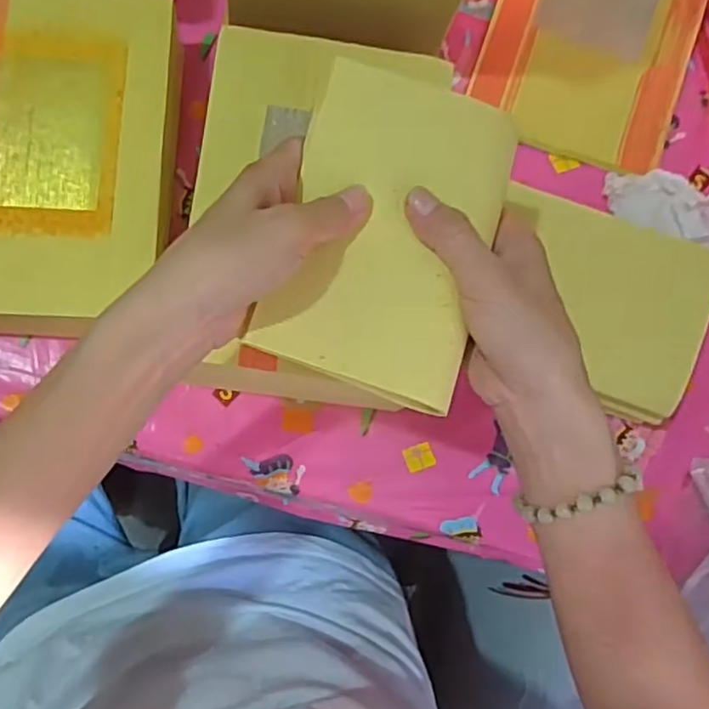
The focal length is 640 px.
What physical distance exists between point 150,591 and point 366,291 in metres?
0.377

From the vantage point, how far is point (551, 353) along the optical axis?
0.310m

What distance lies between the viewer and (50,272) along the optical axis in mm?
393

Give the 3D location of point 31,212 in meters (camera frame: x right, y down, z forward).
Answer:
(-0.210, -0.092, 0.398)

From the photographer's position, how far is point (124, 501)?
112.5 cm

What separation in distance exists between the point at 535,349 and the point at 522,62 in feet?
1.059

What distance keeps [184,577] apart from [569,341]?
39.7 centimetres

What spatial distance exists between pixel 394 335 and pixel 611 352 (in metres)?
0.223

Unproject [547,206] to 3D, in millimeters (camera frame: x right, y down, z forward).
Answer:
(137, -107, 489)

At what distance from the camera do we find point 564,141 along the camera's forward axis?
0.529m

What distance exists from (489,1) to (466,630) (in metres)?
0.735

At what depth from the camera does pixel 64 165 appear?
40.8 centimetres

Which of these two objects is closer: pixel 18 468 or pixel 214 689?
pixel 18 468

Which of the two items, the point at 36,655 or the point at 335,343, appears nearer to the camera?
the point at 335,343

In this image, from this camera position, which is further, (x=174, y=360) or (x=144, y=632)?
(x=144, y=632)

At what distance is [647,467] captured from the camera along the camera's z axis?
0.487 meters

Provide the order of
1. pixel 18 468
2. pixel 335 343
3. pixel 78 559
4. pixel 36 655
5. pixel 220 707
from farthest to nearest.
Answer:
pixel 78 559
pixel 36 655
pixel 220 707
pixel 335 343
pixel 18 468

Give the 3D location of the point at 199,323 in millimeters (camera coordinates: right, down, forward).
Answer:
(-68, -13, 276)

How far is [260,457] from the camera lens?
0.444m

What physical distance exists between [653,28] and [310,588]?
54.2 centimetres

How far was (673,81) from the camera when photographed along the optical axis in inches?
21.72

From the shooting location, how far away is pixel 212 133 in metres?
0.409

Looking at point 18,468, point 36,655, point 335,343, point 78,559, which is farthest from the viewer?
point 78,559
